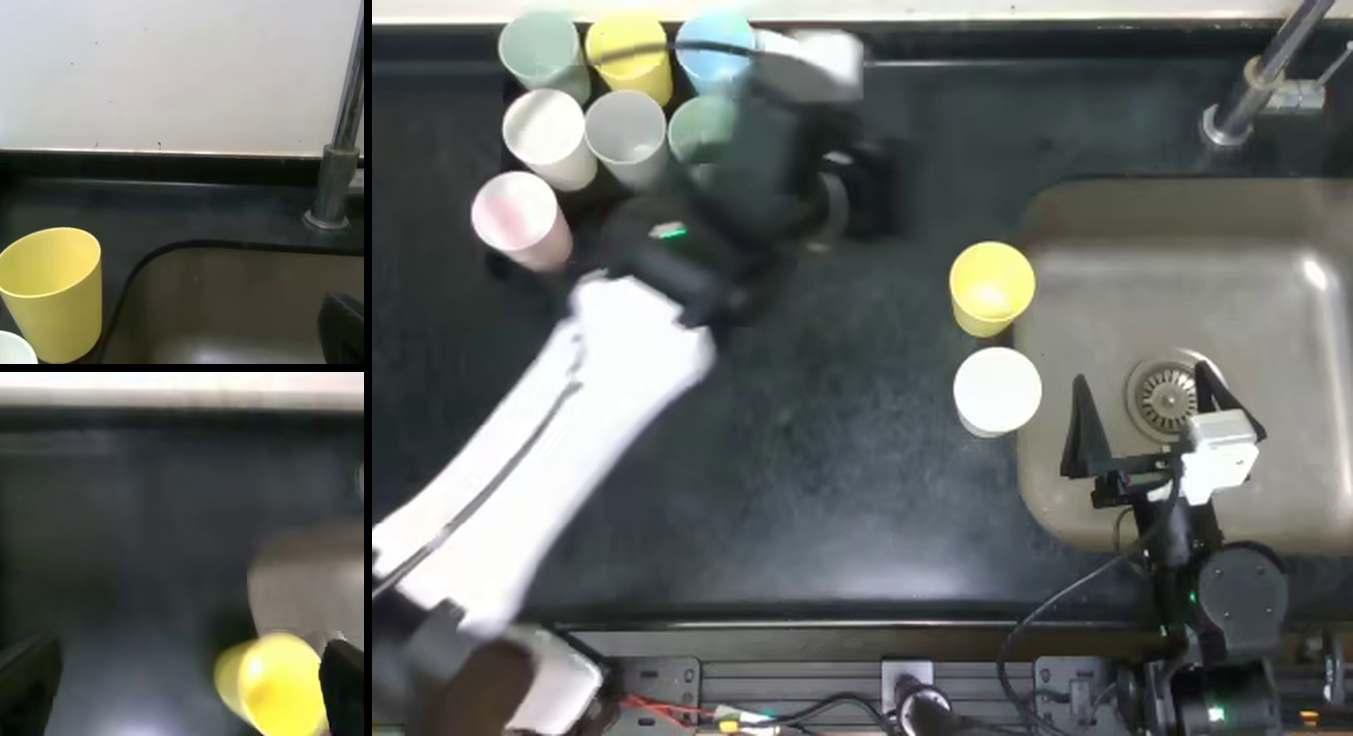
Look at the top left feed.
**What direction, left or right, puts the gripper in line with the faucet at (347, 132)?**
right

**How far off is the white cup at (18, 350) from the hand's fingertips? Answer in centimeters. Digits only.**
20.8

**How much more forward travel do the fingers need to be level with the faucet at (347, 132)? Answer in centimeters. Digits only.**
27.8

